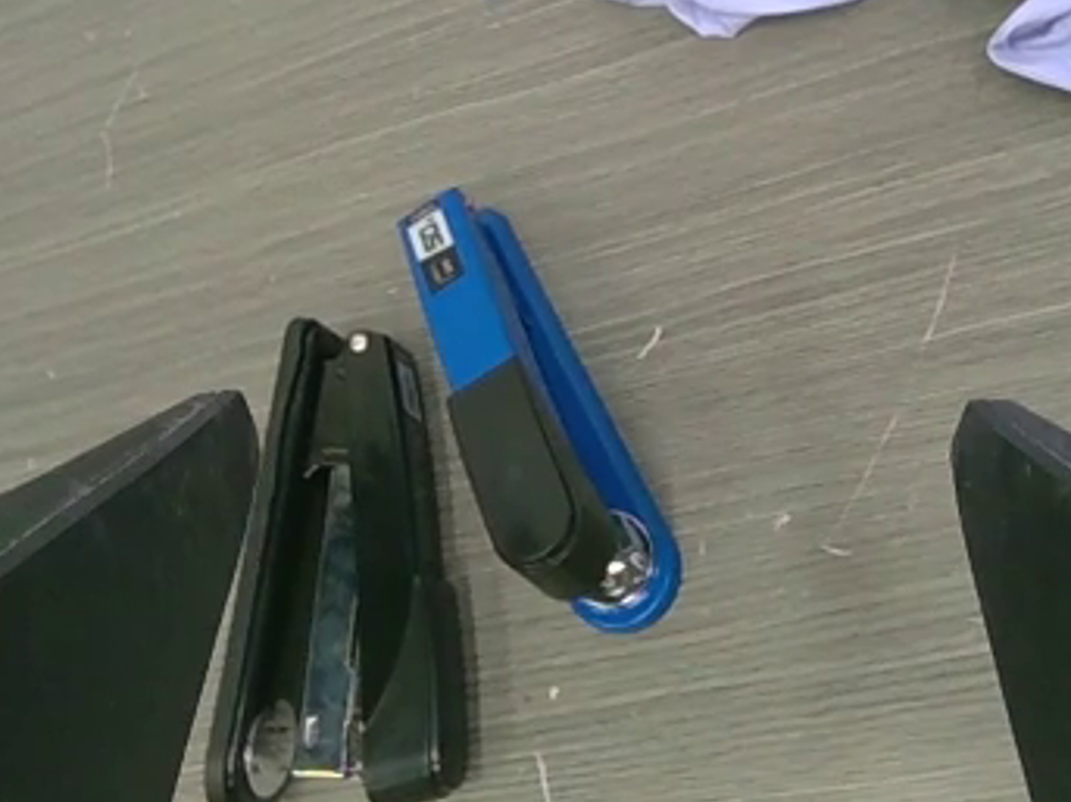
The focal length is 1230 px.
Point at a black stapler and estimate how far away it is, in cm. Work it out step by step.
Pixel: (345, 653)
Edges: (337, 335), (337, 775)
Span in the image = 775 - 335 = 440 px
Real span ≈ 13.9 cm
Distance = focal length · real span / span in the image = 1230 · 13.9 / 440 = 38.9 cm
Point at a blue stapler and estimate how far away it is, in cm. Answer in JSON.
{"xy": [560, 491], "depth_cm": 32.2}
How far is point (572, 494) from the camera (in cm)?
32.4
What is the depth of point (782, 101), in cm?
41.3
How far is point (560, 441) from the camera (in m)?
0.335
